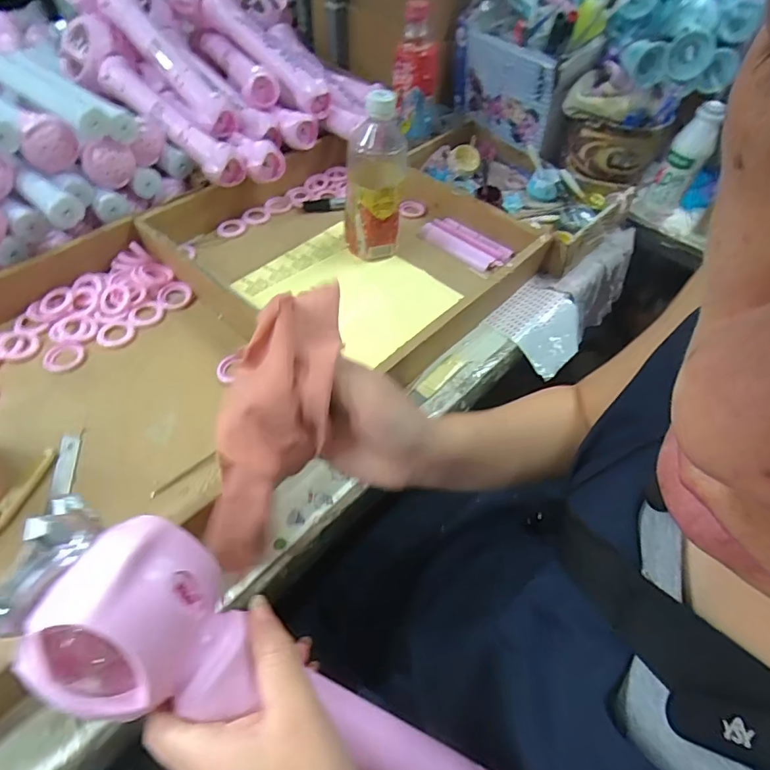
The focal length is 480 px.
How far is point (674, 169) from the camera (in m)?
0.649
